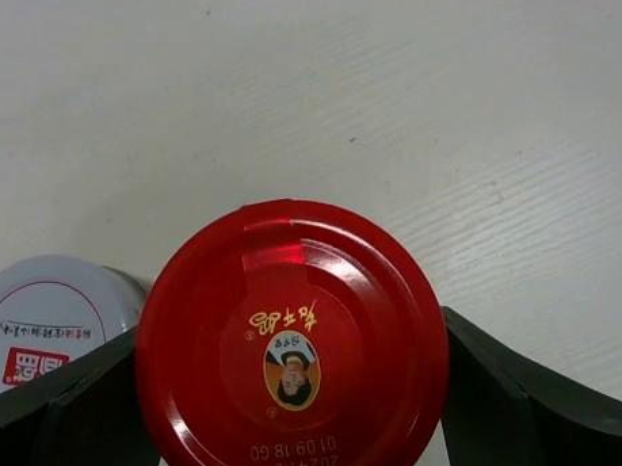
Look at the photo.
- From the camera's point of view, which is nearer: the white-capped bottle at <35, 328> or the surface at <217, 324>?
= surface at <217, 324>
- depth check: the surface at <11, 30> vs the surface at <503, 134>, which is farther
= surface at <11, 30>
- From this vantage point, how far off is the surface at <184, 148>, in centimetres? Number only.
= 27.2
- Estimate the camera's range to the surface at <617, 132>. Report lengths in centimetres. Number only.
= 23.9
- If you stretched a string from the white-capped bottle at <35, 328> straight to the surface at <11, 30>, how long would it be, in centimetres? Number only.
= 22.1
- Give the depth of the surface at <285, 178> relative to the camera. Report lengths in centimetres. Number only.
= 26.0
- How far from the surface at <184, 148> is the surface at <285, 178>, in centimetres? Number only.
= 5.5
